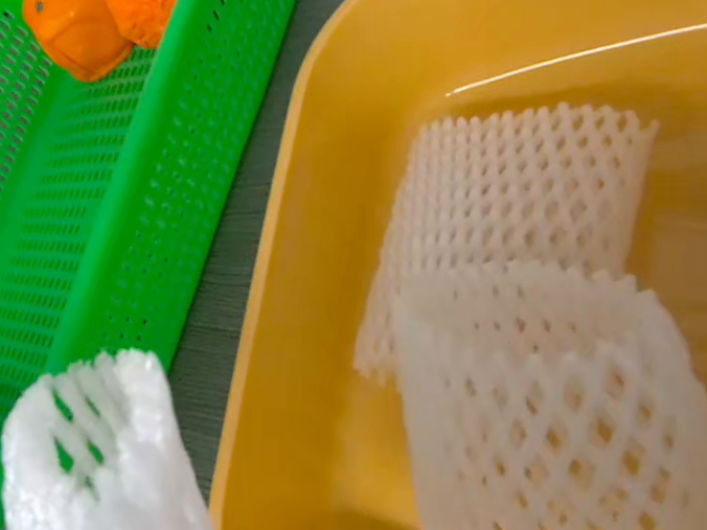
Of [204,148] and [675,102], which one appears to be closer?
[675,102]

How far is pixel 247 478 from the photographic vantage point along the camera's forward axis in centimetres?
22.9

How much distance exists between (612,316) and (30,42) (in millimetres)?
443

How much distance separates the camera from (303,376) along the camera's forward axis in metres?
0.26

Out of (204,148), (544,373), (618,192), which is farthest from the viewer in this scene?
(204,148)

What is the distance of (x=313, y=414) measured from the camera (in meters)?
0.26

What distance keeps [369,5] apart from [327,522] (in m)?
0.18

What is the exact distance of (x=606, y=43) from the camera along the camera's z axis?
0.31 m

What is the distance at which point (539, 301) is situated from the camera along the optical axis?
0.661 ft

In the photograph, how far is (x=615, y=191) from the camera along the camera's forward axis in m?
0.25

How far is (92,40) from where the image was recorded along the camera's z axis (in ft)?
1.45

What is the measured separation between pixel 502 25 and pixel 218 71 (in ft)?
0.39

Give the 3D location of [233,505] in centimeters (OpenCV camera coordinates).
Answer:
(-3.9, 7.3, 22.1)

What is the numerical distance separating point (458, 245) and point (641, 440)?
0.301 ft

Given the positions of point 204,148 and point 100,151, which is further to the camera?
point 100,151

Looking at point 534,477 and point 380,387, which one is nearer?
point 534,477

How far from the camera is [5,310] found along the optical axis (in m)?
0.43

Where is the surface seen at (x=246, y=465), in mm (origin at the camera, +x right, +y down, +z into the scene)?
(-36, 63, 230)

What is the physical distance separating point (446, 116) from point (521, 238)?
0.09 metres

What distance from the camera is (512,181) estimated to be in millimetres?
259

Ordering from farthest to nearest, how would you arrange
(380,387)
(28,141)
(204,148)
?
(28,141) > (204,148) > (380,387)

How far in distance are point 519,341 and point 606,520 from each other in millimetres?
42

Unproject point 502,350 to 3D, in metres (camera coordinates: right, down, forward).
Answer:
(0.033, 0.020, 0.185)
